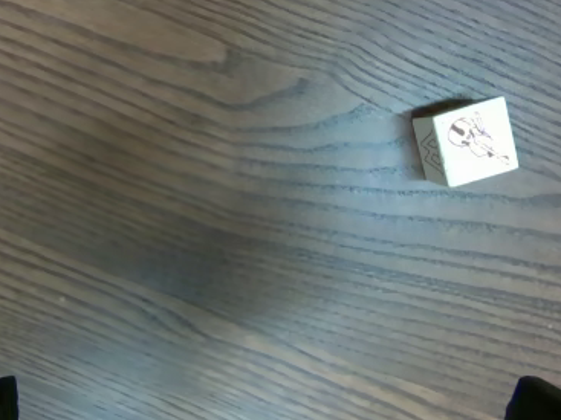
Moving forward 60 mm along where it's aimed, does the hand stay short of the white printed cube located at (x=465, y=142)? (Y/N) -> Y
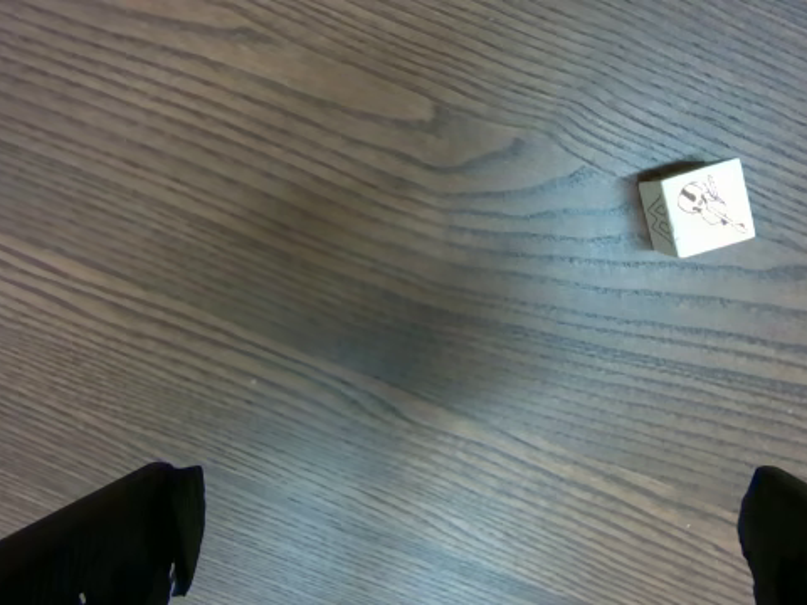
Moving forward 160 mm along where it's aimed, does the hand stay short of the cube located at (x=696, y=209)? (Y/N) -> N
